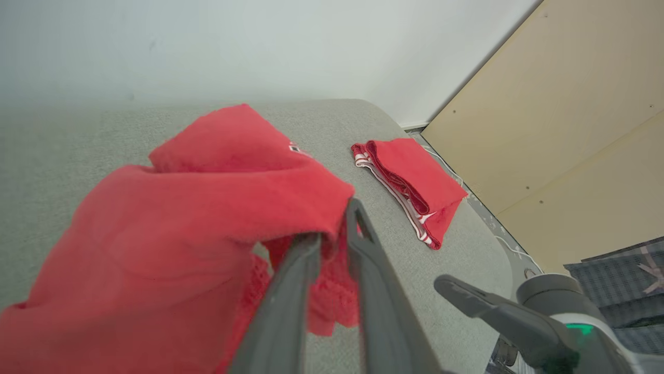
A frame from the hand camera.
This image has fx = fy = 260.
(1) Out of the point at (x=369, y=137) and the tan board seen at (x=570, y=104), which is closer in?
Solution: The point at (x=369, y=137)
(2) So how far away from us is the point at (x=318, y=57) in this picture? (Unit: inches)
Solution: 21.3in
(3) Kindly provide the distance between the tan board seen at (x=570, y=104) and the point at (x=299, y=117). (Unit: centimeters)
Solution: 108.3cm
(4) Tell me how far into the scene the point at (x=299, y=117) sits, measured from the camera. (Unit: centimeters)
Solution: 41.6cm
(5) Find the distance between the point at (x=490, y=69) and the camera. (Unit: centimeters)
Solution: 106.4cm
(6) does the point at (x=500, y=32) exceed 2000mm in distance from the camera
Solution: Nope
